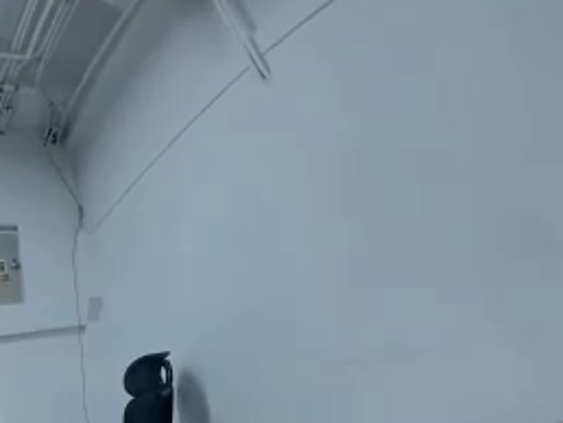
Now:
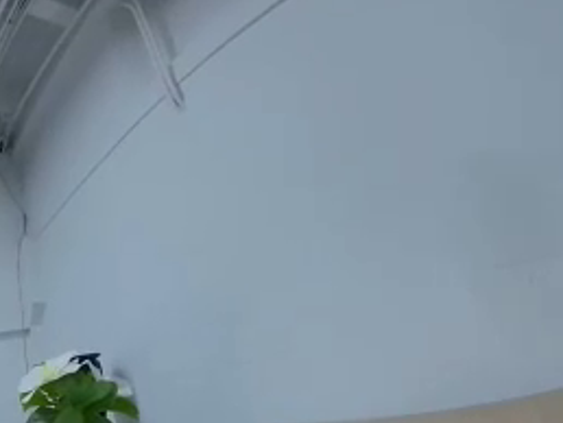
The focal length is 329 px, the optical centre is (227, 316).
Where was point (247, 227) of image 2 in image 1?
[357, 209]
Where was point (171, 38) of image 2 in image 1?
[248, 12]
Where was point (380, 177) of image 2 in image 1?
[518, 154]
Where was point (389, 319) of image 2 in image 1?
[531, 315]
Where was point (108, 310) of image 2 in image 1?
[177, 305]
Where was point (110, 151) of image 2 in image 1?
[181, 133]
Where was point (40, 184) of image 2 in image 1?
[98, 173]
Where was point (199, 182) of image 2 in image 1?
[295, 160]
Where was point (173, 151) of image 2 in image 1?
[260, 128]
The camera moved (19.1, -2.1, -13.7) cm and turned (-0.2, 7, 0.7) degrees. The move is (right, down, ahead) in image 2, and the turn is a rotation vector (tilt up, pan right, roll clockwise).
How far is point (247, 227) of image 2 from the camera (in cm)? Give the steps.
Match in image 1: (357, 209)
Lens distortion: too large to triangulate
Estimated depth: about 105.3 cm
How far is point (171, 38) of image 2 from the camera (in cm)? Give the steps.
Match in image 1: (248, 12)
Lens distortion: too large to triangulate
Estimated depth: about 117.6 cm
